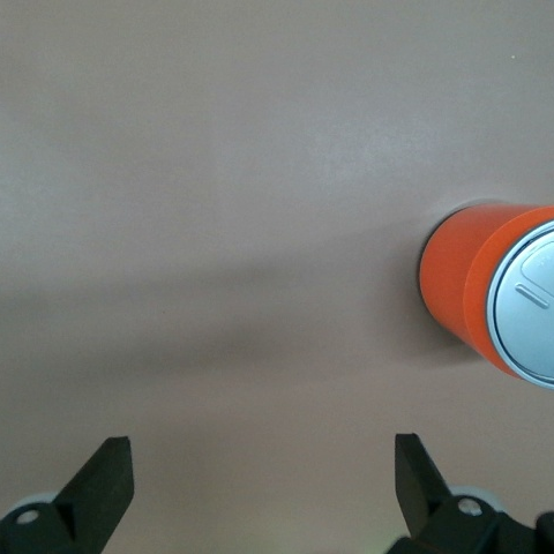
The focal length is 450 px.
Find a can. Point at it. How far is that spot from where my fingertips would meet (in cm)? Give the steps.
Where the fingertips would meet: at (264, 441), depth ≈ 16.4 cm
Can: at (548, 289), depth ≈ 40.6 cm
Ahead = object depth - fingertip depth = 40.6 - 16.4 = 24.2 cm
Right of the fingertips ≈ 24.4 cm
Down from the fingertips ≈ -5.0 cm
Straight-line distance = √(ahead² + right² + down²) = √(24.2² + 24.4² + (-5.0)²) = 34.7 cm
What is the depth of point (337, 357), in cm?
62.9
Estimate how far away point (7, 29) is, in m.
0.553
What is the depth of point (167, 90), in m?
0.565
